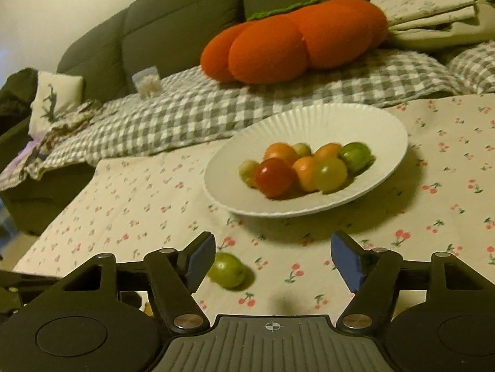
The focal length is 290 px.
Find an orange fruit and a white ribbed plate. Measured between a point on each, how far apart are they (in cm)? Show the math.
Orange fruit: pixel (304, 166), depth ~ 26.6 cm
White ribbed plate: pixel (338, 123), depth ~ 34.4 cm
Offset across the image ~ 7.4 cm
Depth offset = 34.4 - 26.6 = 7.8 cm
Total distance = sqrt(offset across the image**2 + depth offset**2) = sqrt(7.4**2 + 7.8**2) = 10.8 cm
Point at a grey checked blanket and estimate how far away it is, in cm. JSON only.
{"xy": [195, 110], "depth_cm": 48.4}
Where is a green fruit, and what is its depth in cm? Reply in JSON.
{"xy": [227, 271], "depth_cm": 20.4}
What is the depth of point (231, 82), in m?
0.515
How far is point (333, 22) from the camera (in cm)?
38.9
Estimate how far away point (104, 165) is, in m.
0.515
